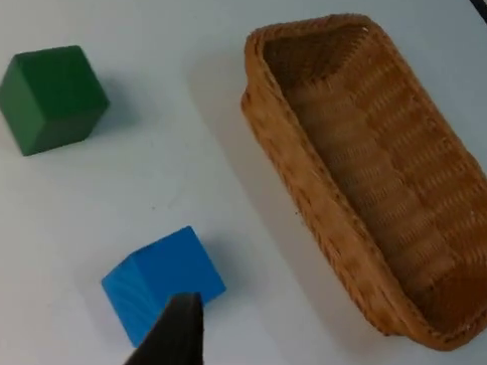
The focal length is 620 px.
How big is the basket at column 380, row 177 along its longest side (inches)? 11.7 in
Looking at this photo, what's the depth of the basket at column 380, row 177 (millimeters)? 603 mm
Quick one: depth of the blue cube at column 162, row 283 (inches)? 14.6 in
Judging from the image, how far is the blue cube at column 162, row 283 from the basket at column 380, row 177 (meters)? 0.304 m
